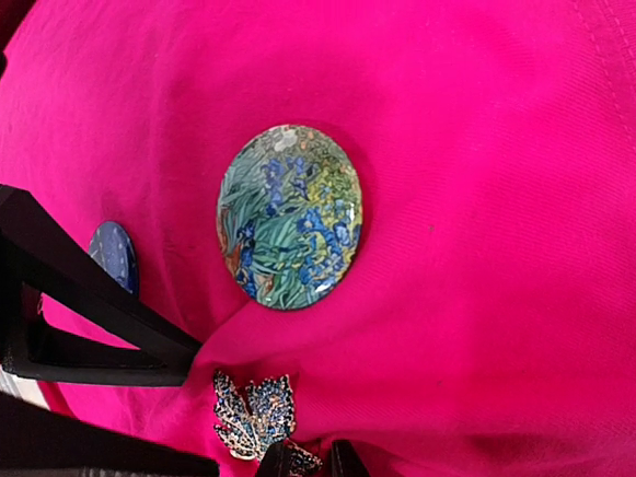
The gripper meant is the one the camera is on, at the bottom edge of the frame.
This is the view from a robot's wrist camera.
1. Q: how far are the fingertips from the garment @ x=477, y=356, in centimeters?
5.3
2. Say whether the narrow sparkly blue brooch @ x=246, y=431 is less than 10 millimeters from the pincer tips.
No
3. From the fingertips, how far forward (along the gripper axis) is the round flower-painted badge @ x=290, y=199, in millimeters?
22
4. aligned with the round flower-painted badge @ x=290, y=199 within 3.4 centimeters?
No
